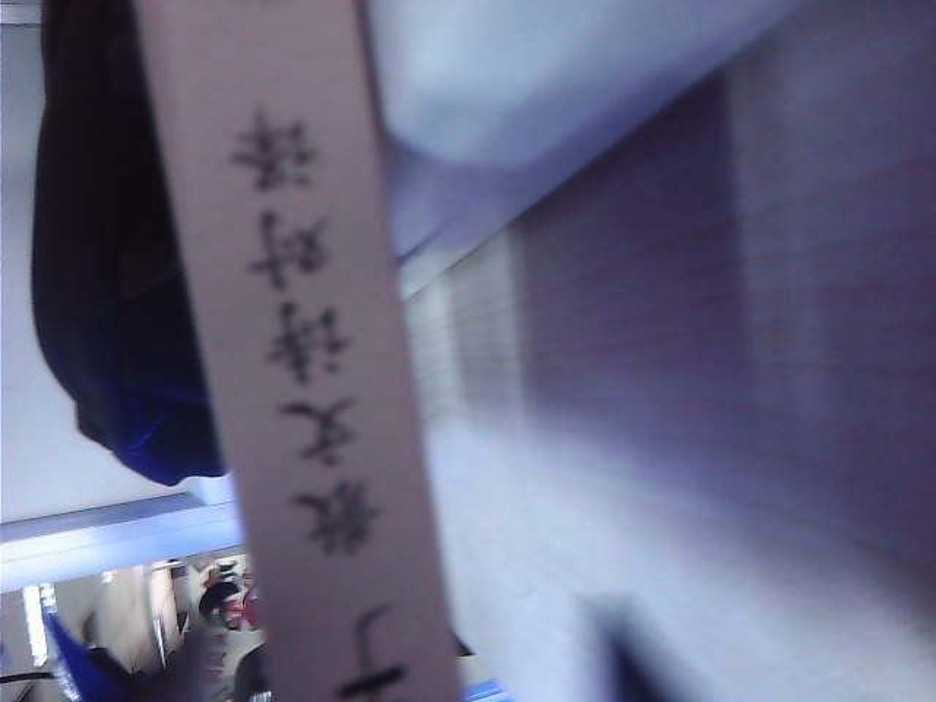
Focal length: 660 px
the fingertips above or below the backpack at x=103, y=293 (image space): below
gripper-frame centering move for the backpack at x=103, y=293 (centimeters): left: 16.1, down: 5.2
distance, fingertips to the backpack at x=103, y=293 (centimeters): 26.2
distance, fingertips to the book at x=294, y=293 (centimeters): 6.0
